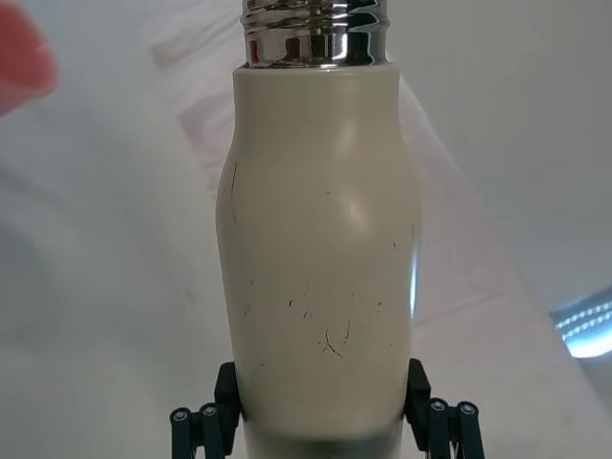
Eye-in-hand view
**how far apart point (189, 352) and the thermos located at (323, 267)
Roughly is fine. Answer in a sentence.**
Measured in 3D, the distance from point (189, 352) to the thermos located at (323, 267) is 25 cm.

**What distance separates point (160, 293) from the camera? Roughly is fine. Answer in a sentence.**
Seen from the camera, point (160, 293) lies at a depth of 33 cm.

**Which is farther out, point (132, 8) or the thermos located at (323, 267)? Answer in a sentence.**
Measured from the camera, the farther of point (132, 8) and the thermos located at (323, 267) is point (132, 8).

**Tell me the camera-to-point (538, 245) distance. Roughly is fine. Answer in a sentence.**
Relative to the camera, point (538, 245) sits at a depth of 67 cm.

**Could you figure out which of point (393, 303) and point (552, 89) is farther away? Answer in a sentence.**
Between point (393, 303) and point (552, 89), the greater distance from the camera belongs to point (552, 89).

